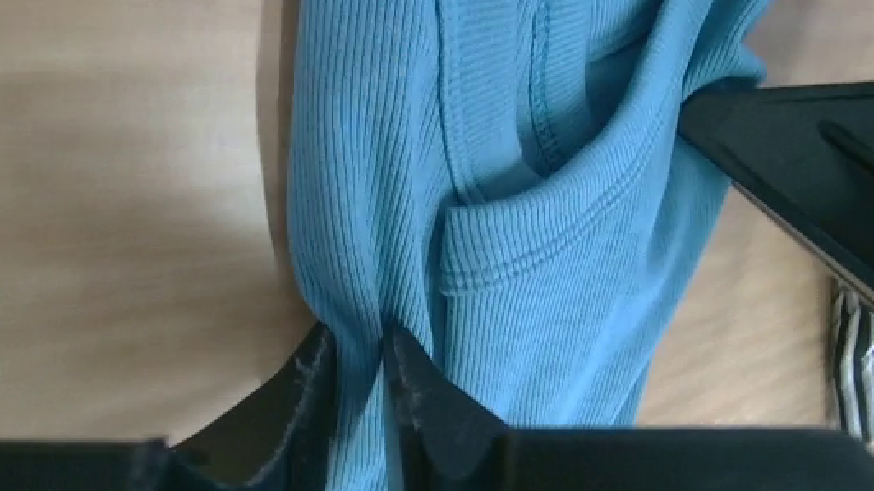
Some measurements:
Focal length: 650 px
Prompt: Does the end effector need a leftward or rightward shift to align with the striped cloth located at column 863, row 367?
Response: Right

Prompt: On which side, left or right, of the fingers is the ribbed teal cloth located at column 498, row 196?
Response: Right

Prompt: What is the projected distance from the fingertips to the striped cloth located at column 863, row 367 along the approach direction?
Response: 7.8 cm

